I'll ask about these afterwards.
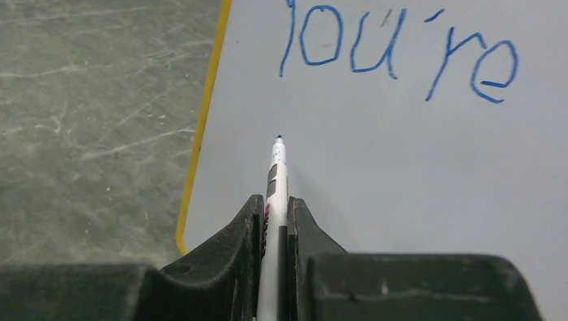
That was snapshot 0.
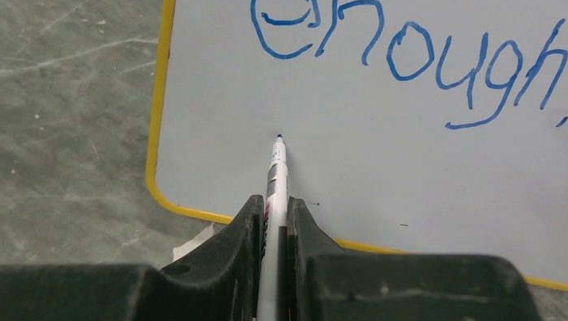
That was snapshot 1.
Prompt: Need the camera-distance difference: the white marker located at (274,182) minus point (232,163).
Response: -60 mm

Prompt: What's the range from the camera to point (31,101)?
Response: 264 mm

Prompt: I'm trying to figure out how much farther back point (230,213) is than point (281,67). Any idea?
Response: 40 mm

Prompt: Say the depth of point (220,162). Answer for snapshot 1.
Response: 220 mm

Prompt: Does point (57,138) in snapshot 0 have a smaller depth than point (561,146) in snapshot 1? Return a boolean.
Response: False

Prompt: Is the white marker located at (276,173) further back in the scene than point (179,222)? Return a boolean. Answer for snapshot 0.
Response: False

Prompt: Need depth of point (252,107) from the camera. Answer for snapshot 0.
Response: 250 mm

